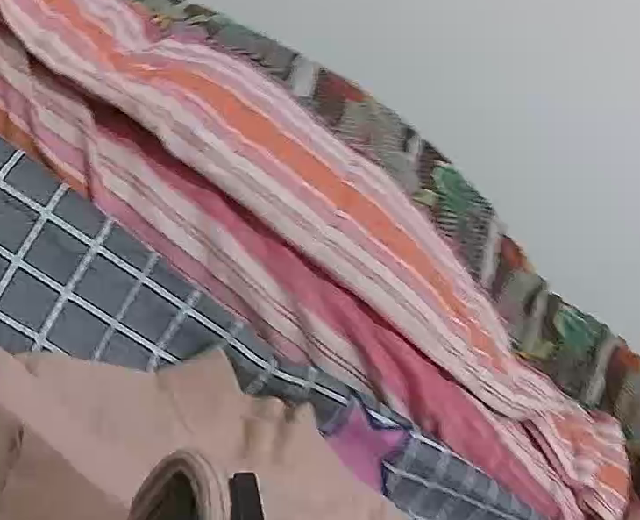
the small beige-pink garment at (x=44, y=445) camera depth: 234 millimetres
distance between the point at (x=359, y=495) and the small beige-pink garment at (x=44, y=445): 295 millimetres
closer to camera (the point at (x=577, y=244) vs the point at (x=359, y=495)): The point at (x=359, y=495)
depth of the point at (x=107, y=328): 362 millimetres
